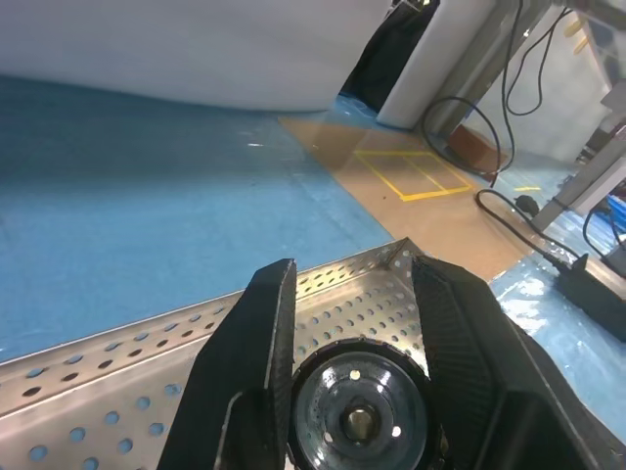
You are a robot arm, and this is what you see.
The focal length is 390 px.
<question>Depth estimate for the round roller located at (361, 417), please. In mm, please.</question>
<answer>Its depth is about 83 millimeters.</answer>
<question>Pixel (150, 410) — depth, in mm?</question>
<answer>Somewhere near 183 millimeters.</answer>
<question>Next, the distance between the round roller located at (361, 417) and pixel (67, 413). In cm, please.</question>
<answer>About 14.9 centimeters.</answer>
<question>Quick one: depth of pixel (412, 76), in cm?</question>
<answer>Approximately 77.3 centimeters.</answer>
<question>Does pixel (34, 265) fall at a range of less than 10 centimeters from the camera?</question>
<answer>Nope.</answer>
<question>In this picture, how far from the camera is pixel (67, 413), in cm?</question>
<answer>I'd estimate 16.5 centimeters.</answer>
